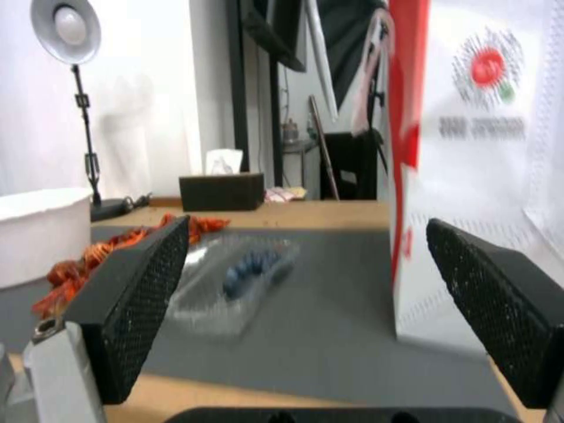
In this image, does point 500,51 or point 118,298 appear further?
point 500,51

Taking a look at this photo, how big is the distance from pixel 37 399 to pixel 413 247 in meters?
0.269

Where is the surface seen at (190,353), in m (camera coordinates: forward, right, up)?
(0.292, -0.098, -0.108)

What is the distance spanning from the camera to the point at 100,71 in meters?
0.935

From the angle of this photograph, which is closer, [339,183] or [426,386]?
[426,386]

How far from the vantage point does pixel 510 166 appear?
0.728 ft

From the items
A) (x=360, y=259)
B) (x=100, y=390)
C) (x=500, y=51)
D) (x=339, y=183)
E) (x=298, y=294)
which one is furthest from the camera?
(x=339, y=183)

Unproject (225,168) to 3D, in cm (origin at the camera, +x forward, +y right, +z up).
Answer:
(84.2, -17.6, 10.1)

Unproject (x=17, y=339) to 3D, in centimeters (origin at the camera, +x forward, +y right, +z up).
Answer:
(33.0, -31.4, -11.0)

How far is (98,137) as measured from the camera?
0.984m

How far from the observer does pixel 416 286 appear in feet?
0.886

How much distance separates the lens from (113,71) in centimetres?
92.7

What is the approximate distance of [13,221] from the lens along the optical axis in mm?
424

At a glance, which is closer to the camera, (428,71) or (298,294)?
(428,71)

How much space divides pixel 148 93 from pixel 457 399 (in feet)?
3.243

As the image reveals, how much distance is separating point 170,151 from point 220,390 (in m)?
0.774

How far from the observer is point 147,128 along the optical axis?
935mm

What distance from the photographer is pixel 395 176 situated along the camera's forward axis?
1.080 feet

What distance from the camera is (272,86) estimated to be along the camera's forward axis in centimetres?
137.0

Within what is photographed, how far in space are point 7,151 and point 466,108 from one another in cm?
147.3

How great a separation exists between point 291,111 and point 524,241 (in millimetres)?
2643

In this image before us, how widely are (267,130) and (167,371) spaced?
1.208m

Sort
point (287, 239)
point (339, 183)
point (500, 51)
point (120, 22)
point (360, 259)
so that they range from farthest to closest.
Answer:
point (339, 183)
point (120, 22)
point (287, 239)
point (360, 259)
point (500, 51)
